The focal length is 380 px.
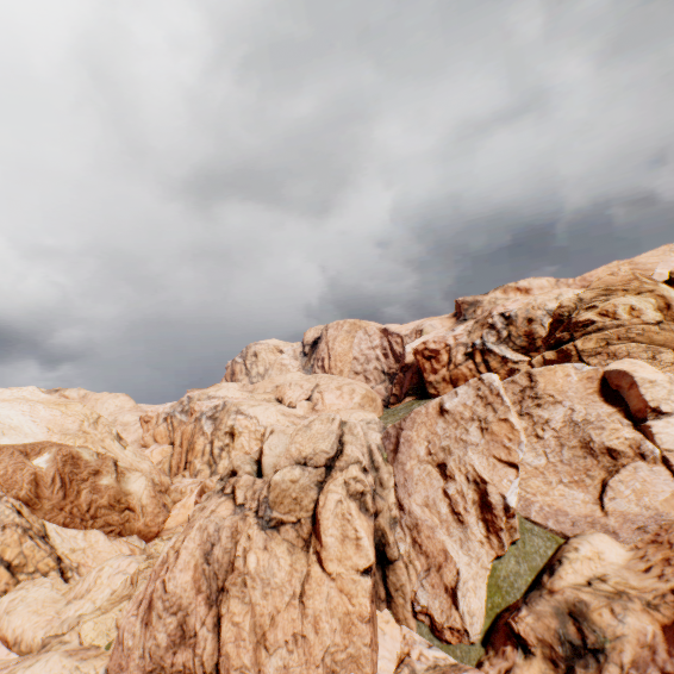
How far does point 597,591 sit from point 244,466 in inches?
583

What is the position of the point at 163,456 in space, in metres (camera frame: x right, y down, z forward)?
(-33.33, 23.22, 70.58)

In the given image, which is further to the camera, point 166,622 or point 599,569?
point 166,622

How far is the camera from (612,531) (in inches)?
474

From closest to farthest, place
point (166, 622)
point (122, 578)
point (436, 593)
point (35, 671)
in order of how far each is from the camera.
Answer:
point (436, 593)
point (166, 622)
point (35, 671)
point (122, 578)

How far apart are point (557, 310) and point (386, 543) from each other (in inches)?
549

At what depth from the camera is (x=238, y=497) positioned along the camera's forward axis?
16.3 meters

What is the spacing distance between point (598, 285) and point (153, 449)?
76.1 metres

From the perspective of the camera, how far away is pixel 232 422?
6020cm

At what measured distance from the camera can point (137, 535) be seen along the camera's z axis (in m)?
38.2

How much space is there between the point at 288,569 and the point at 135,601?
8320 mm

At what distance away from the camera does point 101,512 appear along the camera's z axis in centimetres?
3509

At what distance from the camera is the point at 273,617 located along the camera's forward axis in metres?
12.4

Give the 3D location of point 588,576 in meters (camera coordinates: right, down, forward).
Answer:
(7.00, 6.75, 10.75)

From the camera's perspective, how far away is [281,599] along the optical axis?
12571 mm

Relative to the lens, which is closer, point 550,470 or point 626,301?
point 550,470

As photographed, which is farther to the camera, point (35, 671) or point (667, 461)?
point (35, 671)

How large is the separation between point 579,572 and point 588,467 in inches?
155

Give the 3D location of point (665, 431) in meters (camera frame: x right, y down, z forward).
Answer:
(10.67, 3.16, 12.88)

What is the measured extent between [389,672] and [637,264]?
274 feet

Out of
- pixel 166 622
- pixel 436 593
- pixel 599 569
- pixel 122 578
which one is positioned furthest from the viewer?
pixel 122 578

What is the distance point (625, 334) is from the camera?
1692cm

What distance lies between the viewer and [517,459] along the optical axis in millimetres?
12919
